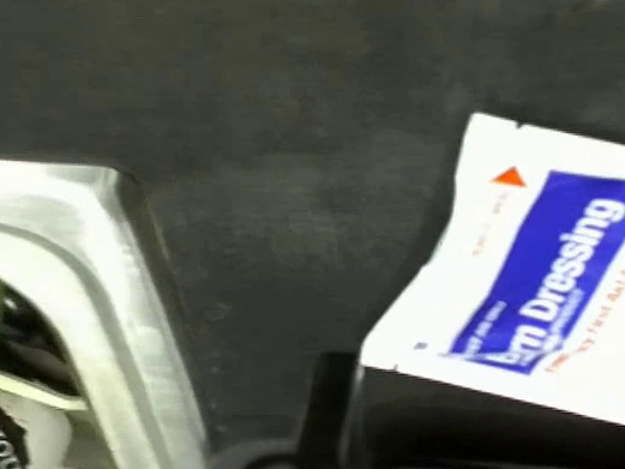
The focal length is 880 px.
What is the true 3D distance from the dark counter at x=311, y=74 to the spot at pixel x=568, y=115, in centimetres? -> Around 6.7 cm, point to point.
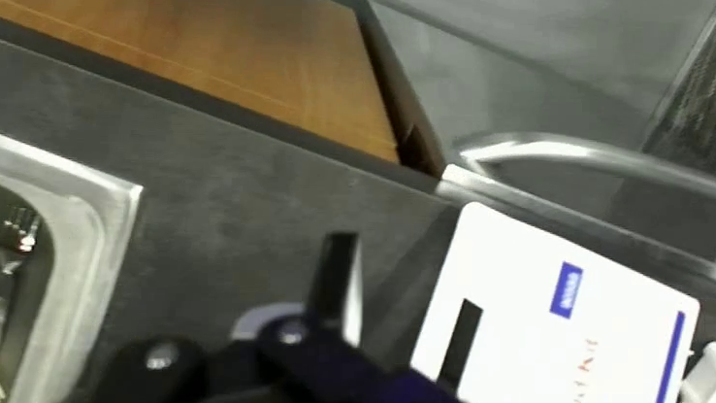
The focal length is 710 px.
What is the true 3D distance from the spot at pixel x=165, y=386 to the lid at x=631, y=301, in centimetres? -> Around 45.0 cm, point to point.
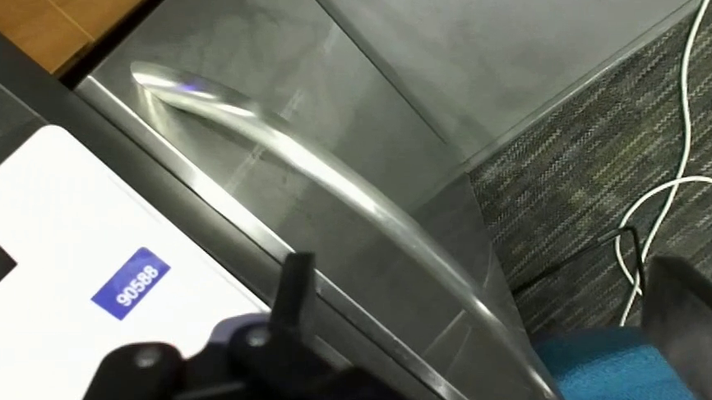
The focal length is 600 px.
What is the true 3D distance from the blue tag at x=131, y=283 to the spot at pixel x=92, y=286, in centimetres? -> Around 1.8 cm, point to point.
